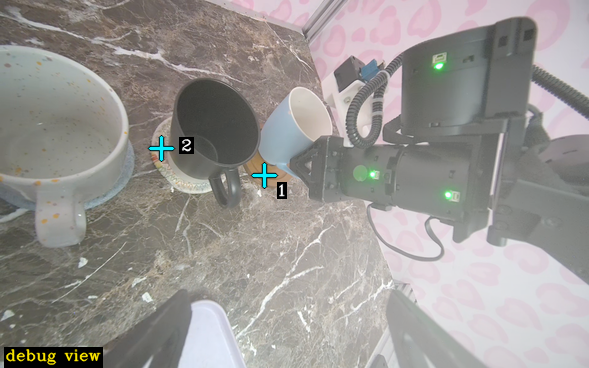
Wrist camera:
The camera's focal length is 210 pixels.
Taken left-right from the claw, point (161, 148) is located 15.6 cm left.
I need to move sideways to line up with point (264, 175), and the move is 3.4 cm left.
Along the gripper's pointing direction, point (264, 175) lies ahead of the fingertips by 25.4 cm.
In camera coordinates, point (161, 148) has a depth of 26.3 cm.
